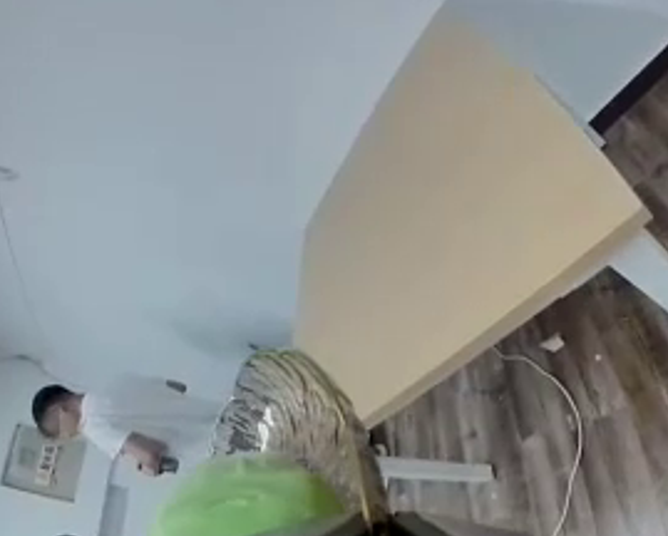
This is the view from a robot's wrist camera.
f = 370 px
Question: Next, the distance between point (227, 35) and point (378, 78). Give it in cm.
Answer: 46.9

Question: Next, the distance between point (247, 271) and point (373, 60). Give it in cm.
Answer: 107.3

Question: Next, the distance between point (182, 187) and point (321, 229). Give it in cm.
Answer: 59.1

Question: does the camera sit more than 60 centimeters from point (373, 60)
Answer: Yes

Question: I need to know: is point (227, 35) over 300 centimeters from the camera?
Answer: No

